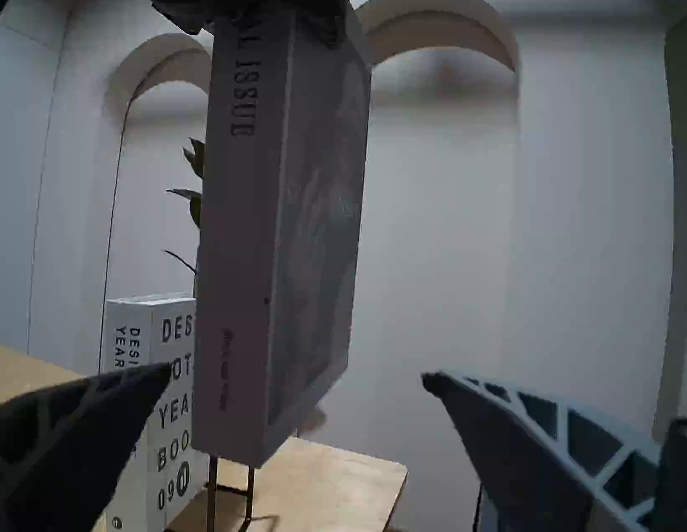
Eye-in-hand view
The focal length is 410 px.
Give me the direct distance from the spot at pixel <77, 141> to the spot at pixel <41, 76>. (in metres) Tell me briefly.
distance from the spot at pixel <77, 141> to the spot at pixel <41, 76> is roughly 0.492m
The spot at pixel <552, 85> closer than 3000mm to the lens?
yes
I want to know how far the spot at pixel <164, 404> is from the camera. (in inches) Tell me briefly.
In this image, the depth of the spot at pixel <164, 404> is roughly 13.8in.
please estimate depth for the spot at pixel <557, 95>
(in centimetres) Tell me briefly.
Looking through the camera, the spot at pixel <557, 95> is about 134.7cm away.
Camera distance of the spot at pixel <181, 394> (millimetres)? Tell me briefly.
The spot at pixel <181, 394> lies at roughly 382mm from the camera.
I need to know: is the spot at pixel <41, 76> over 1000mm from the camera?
yes
